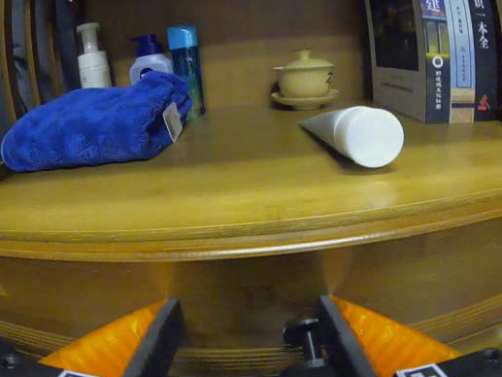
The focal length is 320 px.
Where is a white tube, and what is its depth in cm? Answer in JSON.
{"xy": [360, 130], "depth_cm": 17.2}
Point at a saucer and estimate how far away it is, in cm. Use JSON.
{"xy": [304, 104], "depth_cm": 38.4}
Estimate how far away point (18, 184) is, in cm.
21.7
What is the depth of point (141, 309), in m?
0.13
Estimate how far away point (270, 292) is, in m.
0.13
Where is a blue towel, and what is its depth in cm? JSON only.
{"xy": [97, 125], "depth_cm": 22.6}
